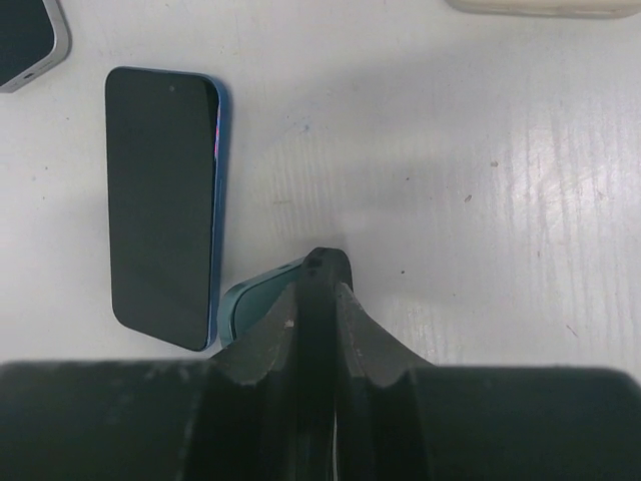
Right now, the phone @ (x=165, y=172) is 10.9cm from the gripper tips.
